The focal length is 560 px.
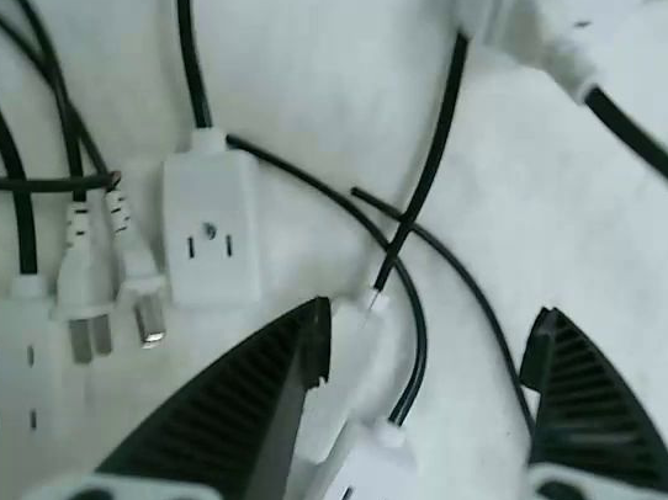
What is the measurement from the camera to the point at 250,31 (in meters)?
0.189

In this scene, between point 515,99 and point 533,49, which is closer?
point 533,49

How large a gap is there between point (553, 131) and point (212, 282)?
0.124m

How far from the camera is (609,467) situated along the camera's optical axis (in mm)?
81

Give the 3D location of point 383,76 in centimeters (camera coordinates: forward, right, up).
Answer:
(18.7, 1.7, 5.8)

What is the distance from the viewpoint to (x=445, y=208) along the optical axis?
190 millimetres

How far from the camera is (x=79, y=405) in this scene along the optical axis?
8.24 inches

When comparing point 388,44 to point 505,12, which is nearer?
point 505,12

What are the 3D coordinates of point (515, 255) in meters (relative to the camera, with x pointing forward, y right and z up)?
(0.190, 0.062, -0.002)

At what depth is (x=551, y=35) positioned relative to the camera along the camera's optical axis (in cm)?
14.1

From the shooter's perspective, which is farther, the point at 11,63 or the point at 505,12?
the point at 11,63

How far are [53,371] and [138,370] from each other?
31 millimetres

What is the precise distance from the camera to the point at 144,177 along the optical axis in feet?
0.653

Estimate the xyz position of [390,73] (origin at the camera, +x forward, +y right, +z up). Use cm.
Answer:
(18.7, 1.9, 5.9)

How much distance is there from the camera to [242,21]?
18.9 cm

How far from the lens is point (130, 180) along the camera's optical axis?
0.655 ft

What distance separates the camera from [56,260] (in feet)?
0.676

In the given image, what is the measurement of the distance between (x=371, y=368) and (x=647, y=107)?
126mm

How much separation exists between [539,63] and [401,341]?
100 mm

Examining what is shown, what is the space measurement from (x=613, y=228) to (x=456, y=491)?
10.8 centimetres

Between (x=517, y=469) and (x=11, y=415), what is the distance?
18.5cm
